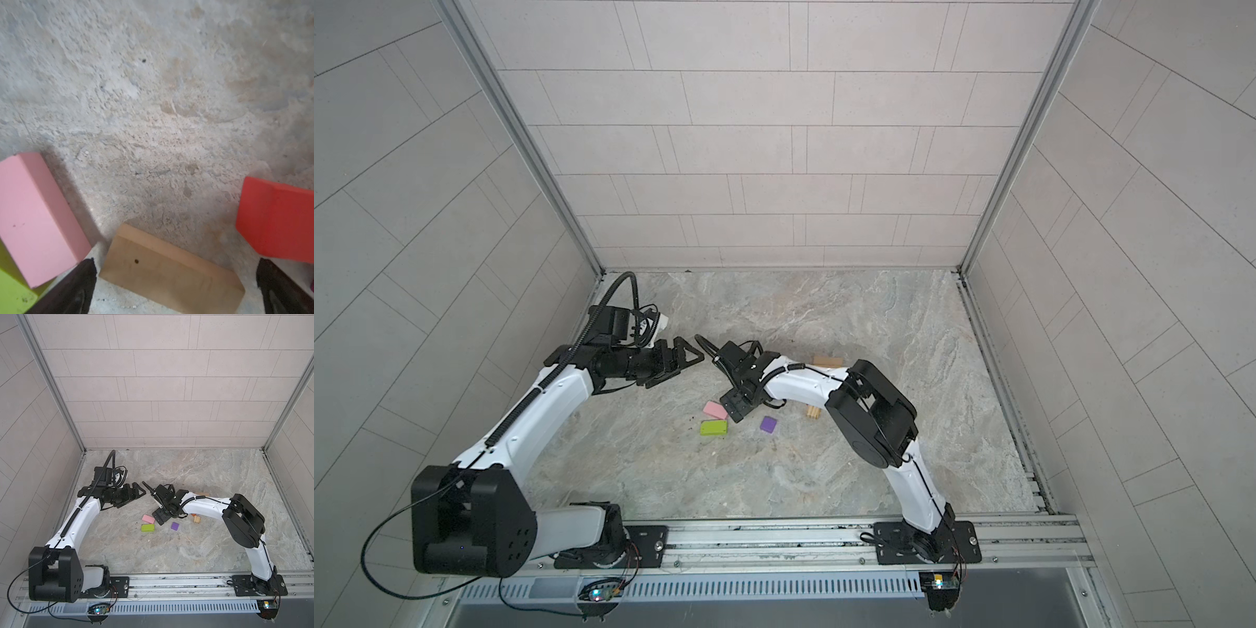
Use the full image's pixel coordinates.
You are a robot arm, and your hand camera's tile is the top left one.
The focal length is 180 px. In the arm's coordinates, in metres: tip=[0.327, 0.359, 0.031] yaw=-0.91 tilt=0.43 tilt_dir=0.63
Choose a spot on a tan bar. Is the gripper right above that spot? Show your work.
Tan bar: pixel (171, 268)
Where the gripper would land: (173, 269)
Gap right in the picture ≈ -0.001 m
Gap up in the picture ≈ 0.002 m
Picture right, in the arm's axes = (cos(yaw), sin(yaw)) = (cos(-0.91), sin(-0.91)) = (0.614, -0.790)
Picture up, in the arm's axes = (-sin(yaw), cos(yaw)) = (0.790, 0.614)
Move = gap right · picture right + gap up · picture up = -0.001 · (0.614, -0.790) + 0.002 · (0.790, 0.614) = (0.001, 0.002) m
Goal = tip + move = (0.327, 0.359) + (0.001, 0.002) = (0.328, 0.361) m
Length of the move = √(0.001² + 0.002²) = 0.002 m
Lined up (within 0.02 m)? 0.002 < 0.02, so yes
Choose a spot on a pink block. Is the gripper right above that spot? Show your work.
Pink block: pixel (28, 214)
Where the gripper would land: (173, 269)
Gap right in the picture ≈ -0.072 m
Gap up in the picture ≈ 0.029 m
Picture right, in the arm's axes = (cos(yaw), sin(yaw)) = (cos(-0.91), sin(-0.91)) = (0.614, -0.790)
Picture up, in the arm's axes = (-sin(yaw), cos(yaw)) = (0.790, 0.614)
Move = gap right · picture right + gap up · picture up = -0.072 · (0.614, -0.790) + 0.029 · (0.790, 0.614) = (-0.021, 0.075) m
Goal = tip + move = (0.327, 0.359) + (-0.021, 0.075) = (0.306, 0.434) m
Length of the move = √((-0.021)² + 0.075²) = 0.078 m
Lined up (within 0.02 m)? 0.078 ≥ 0.02, so no
